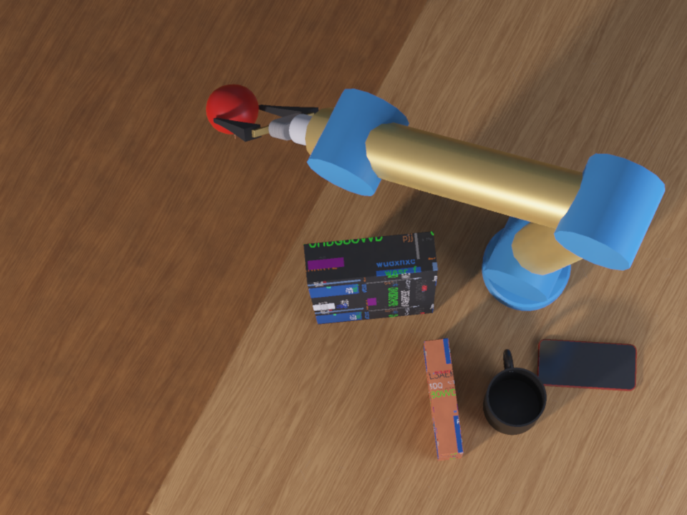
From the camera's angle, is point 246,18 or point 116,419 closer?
point 116,419

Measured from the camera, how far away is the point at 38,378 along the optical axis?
10.883 ft

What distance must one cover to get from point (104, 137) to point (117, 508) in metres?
0.84

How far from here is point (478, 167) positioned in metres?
2.02

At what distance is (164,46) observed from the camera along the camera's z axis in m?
3.49

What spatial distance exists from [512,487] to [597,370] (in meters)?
0.23

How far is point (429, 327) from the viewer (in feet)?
7.93

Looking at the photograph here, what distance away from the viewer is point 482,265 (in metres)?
2.41

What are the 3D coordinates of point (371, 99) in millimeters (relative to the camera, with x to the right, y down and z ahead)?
(40, -221, 2117)

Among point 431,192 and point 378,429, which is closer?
point 431,192

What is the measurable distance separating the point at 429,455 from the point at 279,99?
51.38 inches

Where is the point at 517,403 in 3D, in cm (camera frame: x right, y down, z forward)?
(27.3, 23.0, 237.8)

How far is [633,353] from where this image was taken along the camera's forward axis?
93.96 inches

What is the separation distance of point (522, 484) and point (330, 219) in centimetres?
52.3

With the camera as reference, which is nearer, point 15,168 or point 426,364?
point 426,364

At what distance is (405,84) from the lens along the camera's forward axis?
8.249 feet

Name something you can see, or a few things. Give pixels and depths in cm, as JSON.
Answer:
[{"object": "box", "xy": [443, 399], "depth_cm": 230.3}, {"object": "mug", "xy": [514, 399], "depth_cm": 238.0}]

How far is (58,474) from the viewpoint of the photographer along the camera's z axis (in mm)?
3265
